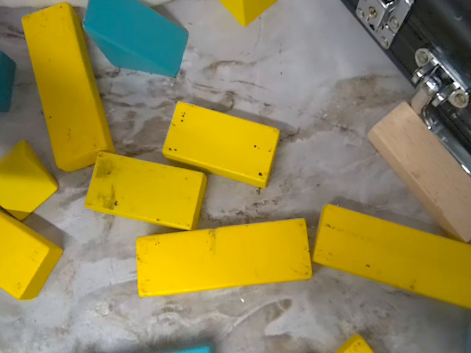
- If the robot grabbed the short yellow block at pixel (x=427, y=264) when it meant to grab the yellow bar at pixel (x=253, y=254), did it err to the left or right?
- right
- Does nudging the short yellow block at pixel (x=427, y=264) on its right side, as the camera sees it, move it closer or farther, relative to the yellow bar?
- closer
